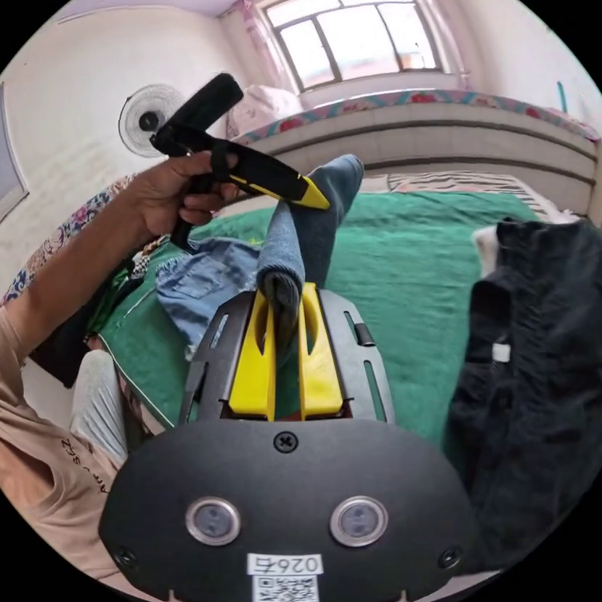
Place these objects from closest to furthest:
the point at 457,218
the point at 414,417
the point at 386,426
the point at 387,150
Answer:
the point at 386,426
the point at 414,417
the point at 457,218
the point at 387,150

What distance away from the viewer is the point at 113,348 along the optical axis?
58.4 centimetres

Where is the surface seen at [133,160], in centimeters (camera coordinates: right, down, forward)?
(-149.1, -122.0, 115.3)

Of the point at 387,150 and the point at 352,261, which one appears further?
the point at 387,150

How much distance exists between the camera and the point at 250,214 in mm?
920

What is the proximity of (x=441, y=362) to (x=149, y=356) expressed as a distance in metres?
0.712

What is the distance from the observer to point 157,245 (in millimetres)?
1265

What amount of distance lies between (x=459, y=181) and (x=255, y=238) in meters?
0.889

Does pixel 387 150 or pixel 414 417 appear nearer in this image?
pixel 414 417

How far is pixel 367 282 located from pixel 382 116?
1.362 m

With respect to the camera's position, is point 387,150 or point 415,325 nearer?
point 415,325

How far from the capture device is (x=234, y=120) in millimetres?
2051

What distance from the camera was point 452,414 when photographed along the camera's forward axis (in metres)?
0.227

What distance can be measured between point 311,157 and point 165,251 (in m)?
1.265

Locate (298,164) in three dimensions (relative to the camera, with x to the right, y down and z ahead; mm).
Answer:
(-15, -1080, 1400)

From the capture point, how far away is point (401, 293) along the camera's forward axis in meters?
0.390

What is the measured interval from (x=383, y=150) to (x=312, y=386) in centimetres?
165.1

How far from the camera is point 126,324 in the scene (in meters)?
0.668

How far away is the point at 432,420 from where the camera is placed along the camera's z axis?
0.234 metres

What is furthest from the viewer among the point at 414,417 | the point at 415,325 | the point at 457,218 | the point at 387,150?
the point at 387,150

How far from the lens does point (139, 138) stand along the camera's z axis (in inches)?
35.24

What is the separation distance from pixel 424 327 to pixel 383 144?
1.434 m

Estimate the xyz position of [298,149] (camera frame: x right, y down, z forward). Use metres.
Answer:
(-0.013, -1.160, 1.303)
